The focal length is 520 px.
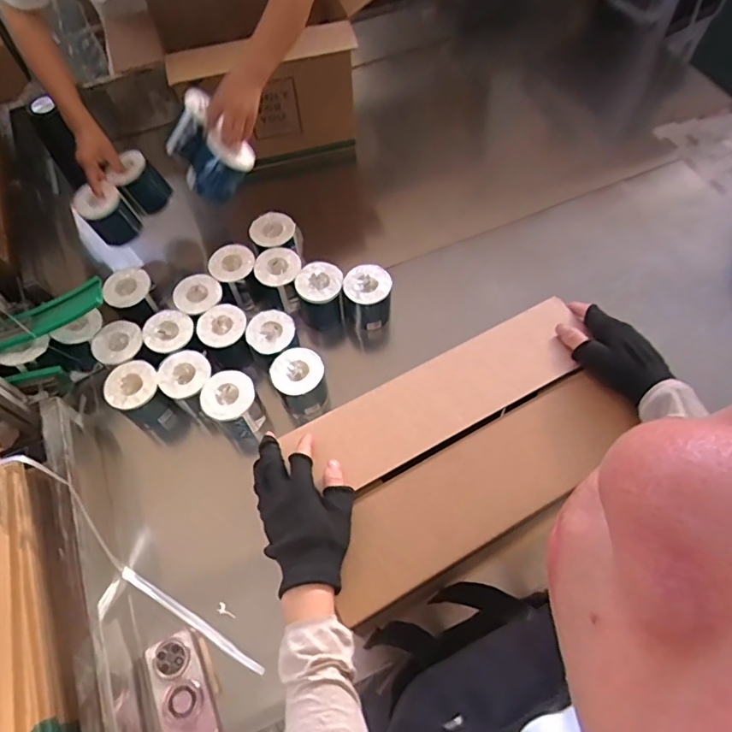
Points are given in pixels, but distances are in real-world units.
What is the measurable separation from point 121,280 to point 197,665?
74.6 centimetres

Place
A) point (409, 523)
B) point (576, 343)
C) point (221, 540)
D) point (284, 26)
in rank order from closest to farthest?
point (409, 523) < point (576, 343) < point (284, 26) < point (221, 540)

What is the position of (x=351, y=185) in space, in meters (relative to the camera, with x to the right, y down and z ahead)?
(-0.048, -0.575, 1.667)

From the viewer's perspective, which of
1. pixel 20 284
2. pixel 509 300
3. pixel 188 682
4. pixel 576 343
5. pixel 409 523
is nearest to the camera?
pixel 409 523

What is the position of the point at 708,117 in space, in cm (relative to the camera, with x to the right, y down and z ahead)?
(113.7, -82.5, 173.3)

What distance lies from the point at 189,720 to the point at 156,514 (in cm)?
53.0

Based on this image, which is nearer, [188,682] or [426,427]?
[426,427]

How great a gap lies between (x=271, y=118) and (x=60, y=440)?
0.888 metres

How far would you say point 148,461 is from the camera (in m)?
1.173

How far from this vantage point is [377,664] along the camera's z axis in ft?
2.305

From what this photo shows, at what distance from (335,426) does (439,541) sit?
0.156 m

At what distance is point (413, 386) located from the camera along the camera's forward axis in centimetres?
57.6

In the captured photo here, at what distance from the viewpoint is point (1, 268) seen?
1.058 m

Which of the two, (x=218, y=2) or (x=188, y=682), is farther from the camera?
(x=218, y=2)

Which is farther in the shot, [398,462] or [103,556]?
[103,556]

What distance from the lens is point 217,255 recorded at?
3.698 ft

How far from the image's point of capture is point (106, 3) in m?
1.136

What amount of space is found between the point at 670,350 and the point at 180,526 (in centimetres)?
128.1

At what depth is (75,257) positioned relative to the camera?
1427mm

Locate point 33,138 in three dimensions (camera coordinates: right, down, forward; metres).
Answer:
(-0.888, -0.609, 1.395)

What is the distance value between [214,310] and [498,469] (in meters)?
0.723

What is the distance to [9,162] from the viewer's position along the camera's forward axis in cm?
124.5

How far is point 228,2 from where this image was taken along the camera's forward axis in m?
1.092
